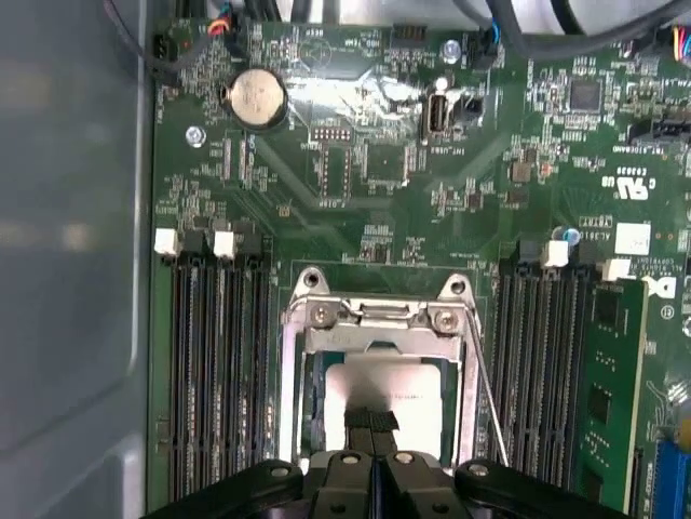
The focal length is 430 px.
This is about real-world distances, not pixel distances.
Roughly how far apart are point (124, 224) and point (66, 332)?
45mm

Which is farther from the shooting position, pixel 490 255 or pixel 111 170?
pixel 490 255

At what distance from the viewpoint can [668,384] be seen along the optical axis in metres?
0.168

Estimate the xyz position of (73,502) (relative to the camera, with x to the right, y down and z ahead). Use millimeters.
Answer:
(-85, 74, 132)

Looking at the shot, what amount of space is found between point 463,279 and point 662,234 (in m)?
0.080

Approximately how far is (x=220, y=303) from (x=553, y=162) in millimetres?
140

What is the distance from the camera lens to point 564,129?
0.163 m

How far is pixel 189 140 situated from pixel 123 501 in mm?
144

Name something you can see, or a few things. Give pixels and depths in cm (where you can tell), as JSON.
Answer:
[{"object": "lever wire", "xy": [489, 398]}, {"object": "cpu", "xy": [408, 387], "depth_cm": 16.0}]

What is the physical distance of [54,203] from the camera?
11.6cm

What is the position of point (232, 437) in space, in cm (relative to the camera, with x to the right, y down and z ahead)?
(-4.5, 6.9, 16.9)

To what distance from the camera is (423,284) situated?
167mm

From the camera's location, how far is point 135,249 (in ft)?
0.525

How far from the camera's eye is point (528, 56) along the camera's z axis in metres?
0.148

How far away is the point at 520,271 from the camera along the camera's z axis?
15.6cm

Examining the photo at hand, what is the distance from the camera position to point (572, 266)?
15.3cm

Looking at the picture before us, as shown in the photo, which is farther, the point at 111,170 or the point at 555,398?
the point at 555,398
